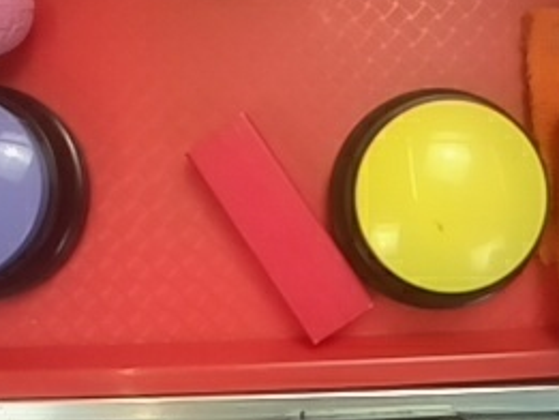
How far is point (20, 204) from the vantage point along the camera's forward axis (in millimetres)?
260

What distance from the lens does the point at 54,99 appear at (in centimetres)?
29.9

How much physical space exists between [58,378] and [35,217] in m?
0.067

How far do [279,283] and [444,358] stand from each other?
2.84 inches

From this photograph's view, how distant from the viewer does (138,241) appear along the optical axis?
0.959 feet

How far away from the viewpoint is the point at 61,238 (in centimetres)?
27.8

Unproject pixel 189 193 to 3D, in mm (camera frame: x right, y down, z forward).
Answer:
(-37, -7, 293)

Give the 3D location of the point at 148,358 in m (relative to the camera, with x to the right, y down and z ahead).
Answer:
(-0.053, 0.060, 0.284)

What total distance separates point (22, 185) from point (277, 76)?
0.110m

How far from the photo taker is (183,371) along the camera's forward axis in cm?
27.9

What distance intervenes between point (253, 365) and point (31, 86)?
0.148 m

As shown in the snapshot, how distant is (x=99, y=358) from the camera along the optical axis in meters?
0.286

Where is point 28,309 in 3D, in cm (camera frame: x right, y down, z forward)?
(-10.3, 4.1, 29.2)

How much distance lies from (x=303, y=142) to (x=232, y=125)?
0.099 feet

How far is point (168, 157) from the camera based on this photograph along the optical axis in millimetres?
295

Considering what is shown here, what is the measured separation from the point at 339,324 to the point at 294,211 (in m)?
0.048

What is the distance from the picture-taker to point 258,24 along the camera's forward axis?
298 millimetres

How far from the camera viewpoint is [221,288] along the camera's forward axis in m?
0.289
